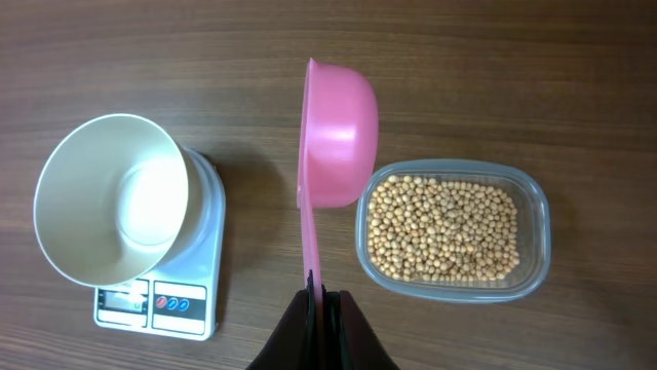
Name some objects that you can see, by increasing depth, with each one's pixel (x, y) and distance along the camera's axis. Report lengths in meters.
clear plastic container: [534, 245]; 0.280 m
white kitchen scale: [177, 298]; 0.373 m

